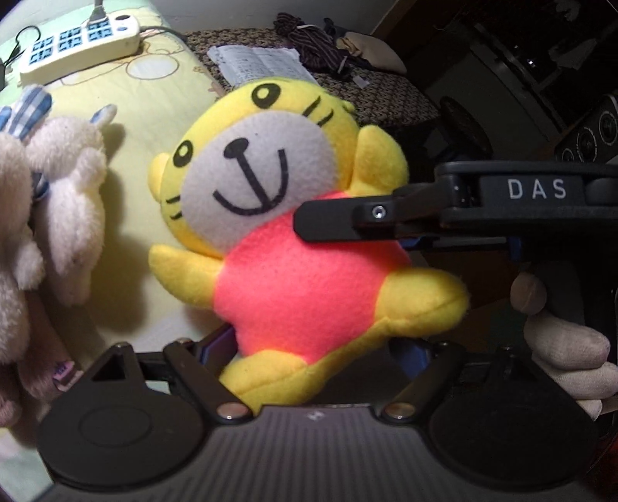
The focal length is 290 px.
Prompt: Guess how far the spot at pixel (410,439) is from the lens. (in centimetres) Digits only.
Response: 5

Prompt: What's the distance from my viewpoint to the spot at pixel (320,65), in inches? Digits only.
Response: 23

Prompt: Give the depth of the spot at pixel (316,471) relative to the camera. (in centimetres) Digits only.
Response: 4

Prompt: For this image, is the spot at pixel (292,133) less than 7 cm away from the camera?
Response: nope

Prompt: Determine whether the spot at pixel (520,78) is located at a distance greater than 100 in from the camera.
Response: nope

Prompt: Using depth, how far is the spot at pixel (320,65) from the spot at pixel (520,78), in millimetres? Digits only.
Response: 1904

